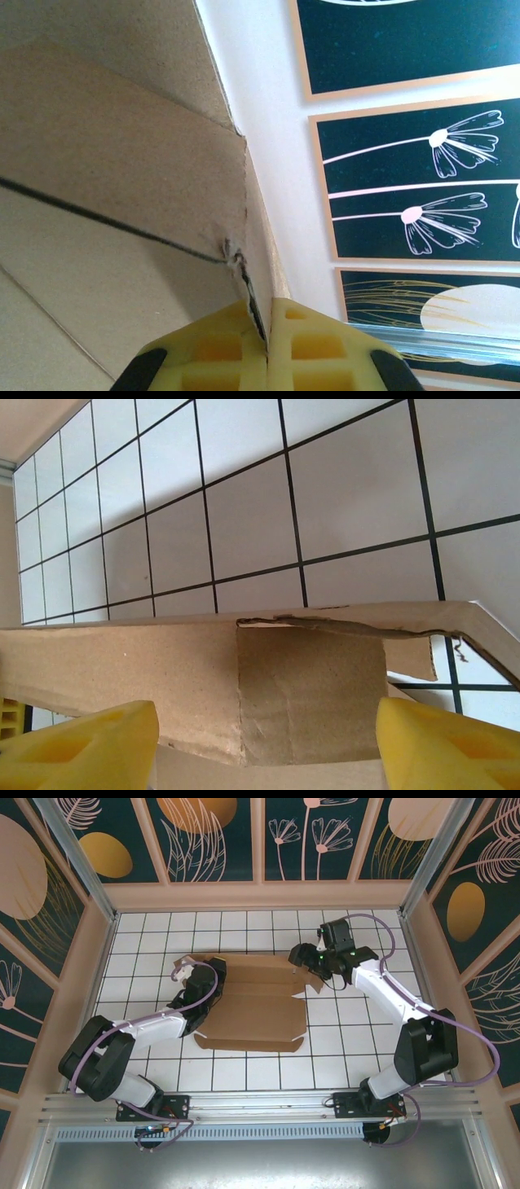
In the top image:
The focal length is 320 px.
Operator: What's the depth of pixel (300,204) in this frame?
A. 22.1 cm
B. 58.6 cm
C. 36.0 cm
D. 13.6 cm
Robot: B
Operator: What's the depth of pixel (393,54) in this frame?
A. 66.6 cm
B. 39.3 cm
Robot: B
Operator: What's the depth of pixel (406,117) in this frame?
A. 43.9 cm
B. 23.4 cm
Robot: A
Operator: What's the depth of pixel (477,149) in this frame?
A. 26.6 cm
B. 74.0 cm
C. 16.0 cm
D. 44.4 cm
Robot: D
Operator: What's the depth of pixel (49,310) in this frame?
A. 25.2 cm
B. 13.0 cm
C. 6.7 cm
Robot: B
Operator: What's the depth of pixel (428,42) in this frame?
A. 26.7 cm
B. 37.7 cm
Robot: B
